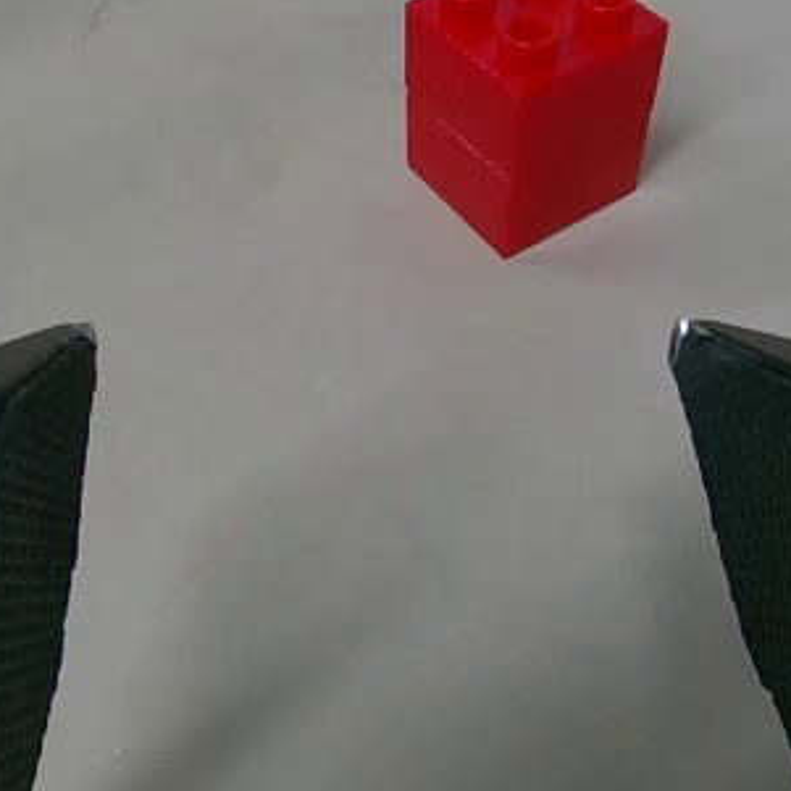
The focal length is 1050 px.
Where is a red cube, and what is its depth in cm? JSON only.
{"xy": [529, 48], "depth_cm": 16.0}
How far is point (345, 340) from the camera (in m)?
0.174
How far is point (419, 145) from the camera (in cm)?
19.3
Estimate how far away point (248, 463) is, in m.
0.156
